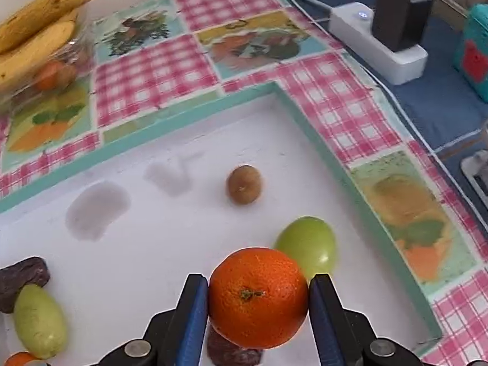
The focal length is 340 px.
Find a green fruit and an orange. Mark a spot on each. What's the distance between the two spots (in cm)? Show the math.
Green fruit: pixel (311, 241), depth ≈ 19.1 cm
Orange: pixel (258, 300), depth ≈ 11.0 cm
Gap in the image plane ≈ 3.2 cm
Depth gap = 19.1 - 11.0 = 8.1 cm
Straight-line distance = √(gap in the image plane² + depth gap²) = √(3.2² + 8.1²) = 8.7 cm
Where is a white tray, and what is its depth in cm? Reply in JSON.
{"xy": [180, 226], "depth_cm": 24.0}
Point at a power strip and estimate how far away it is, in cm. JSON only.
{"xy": [351, 21], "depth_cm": 31.9}
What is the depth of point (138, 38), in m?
0.38
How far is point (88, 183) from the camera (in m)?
0.26
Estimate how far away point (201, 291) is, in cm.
10.9
